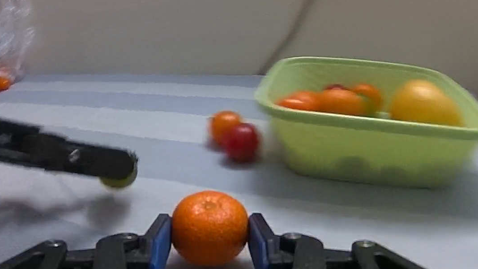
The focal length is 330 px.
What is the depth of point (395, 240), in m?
0.150
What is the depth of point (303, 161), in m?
0.203
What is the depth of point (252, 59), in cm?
45.8
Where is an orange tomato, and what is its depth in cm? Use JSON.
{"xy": [334, 100], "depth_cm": 21.3}
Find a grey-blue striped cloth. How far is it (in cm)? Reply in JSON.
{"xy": [445, 234], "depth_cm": 14.4}
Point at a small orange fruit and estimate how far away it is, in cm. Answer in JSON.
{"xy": [210, 223], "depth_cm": 11.7}
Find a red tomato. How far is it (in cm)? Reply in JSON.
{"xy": [242, 141], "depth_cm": 22.9}
